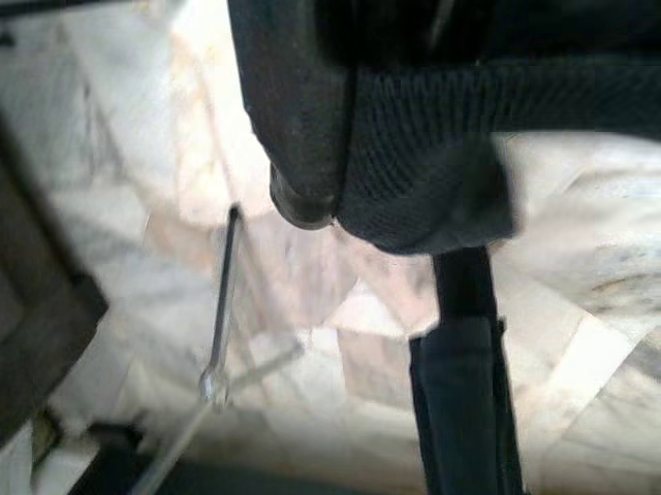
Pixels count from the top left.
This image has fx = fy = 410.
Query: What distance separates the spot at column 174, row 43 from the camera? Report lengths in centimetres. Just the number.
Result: 74.5
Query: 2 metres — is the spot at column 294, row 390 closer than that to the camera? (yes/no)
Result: Yes
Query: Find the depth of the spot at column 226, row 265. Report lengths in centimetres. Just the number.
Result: 84.2
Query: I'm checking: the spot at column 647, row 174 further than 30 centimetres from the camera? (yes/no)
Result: Yes
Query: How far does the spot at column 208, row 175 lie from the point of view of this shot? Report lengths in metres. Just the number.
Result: 0.878
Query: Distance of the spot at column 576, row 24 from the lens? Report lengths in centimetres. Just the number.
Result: 7.8
